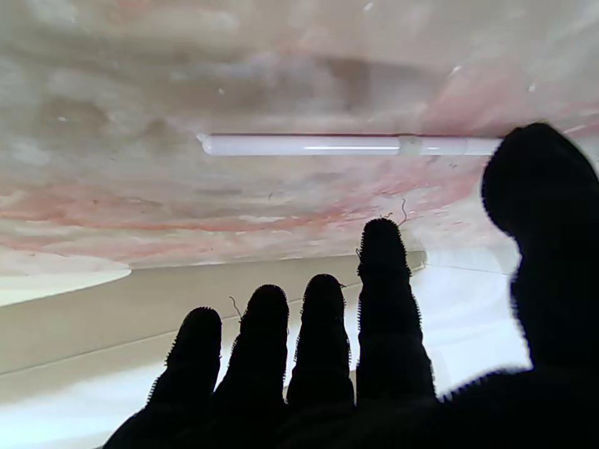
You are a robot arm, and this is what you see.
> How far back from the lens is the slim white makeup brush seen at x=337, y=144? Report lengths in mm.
157mm
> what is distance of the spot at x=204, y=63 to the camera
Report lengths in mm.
104mm
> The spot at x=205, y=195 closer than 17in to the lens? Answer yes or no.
yes
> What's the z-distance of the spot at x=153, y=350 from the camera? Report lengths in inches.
13in
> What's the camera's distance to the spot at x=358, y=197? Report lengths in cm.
24cm
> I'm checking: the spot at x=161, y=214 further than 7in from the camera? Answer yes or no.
yes
